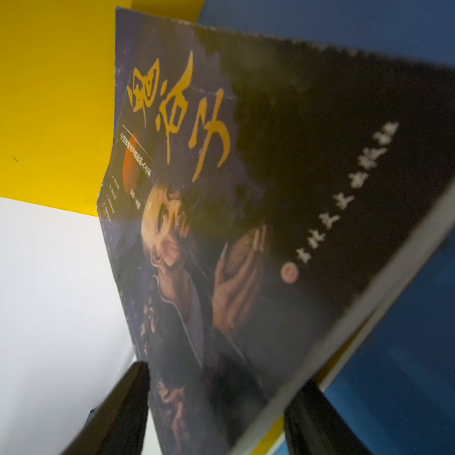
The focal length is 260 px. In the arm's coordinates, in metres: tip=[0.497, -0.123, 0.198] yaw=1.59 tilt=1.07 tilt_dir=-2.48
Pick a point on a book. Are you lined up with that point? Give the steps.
Book: pixel (302, 163)
Where the gripper would land if it went straight down: (209, 373)
Error right in the image ≈ 0.052 m
Error up in the image ≈ 0.052 m
Image right, in the arm's axes = (cos(yaw), sin(yaw)) = (cos(1.59), sin(1.59)) = (-0.019, 1.000)
Image up, in the arm's axes = (-sin(yaw), cos(yaw)) = (-1.000, -0.019)
Move = error right * image right + error up * image up = 0.052 * (-0.019, 1.000) + 0.052 * (-1.000, -0.019) = (-0.053, 0.051) m
New position = tip + move = (0.497, -0.123) + (-0.053, 0.051) = (0.444, -0.072) m
Length of the move = sqrt((-0.053)^2 + 0.051^2) = 0.074 m
Lined up (within 0.02 m)? 0.074 >= 0.02, so no
